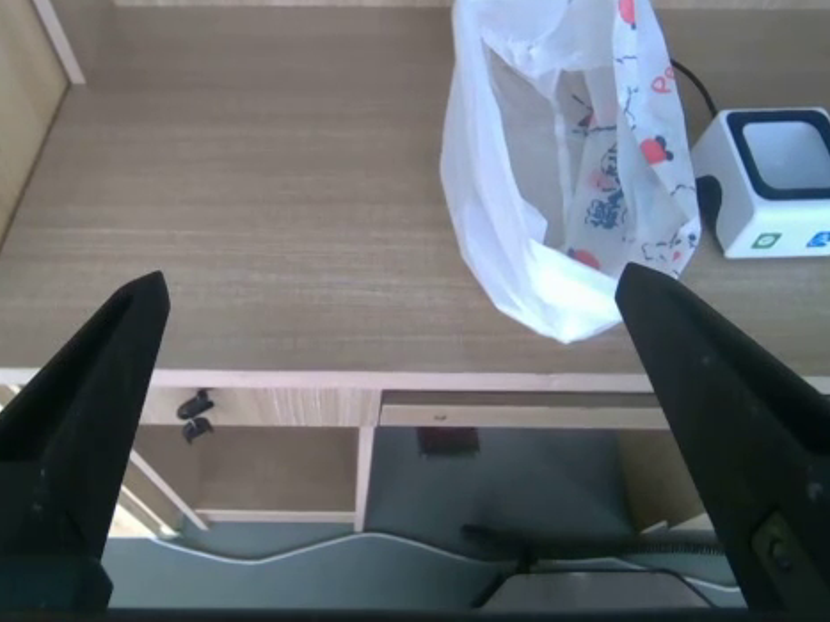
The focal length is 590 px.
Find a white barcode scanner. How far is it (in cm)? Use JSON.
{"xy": [784, 198], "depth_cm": 44.0}
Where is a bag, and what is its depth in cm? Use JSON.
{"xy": [567, 160], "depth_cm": 53.0}
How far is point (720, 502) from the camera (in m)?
0.09
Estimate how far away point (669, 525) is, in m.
0.94
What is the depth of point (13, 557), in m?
0.07
